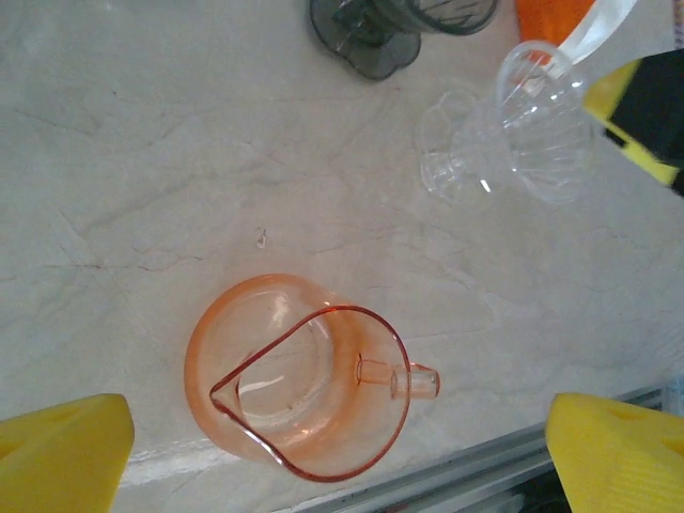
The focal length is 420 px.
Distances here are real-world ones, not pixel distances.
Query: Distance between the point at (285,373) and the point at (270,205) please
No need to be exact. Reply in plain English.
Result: The vector from the point at (285,373) to the point at (270,205) has a length of 104 millimetres.
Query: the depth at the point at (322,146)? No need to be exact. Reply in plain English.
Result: The point at (322,146) is at a depth of 279 millimetres.
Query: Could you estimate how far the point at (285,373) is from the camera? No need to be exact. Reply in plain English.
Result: The distance between the lens and the point at (285,373) is 258 millimetres.
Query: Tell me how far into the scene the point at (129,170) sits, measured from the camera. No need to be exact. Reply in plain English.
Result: The depth of the point at (129,170) is 220 millimetres.
